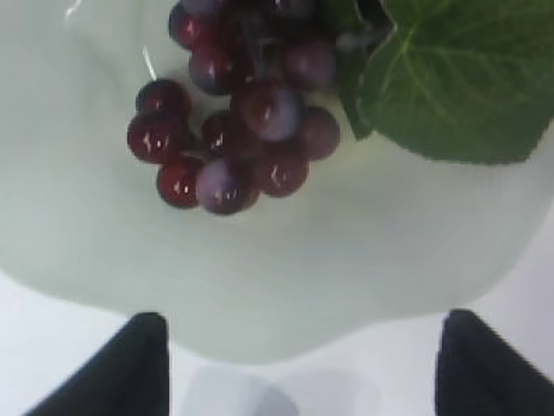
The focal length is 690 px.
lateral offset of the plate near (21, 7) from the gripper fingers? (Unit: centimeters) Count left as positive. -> 9.3
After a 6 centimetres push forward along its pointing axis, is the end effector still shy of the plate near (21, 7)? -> yep
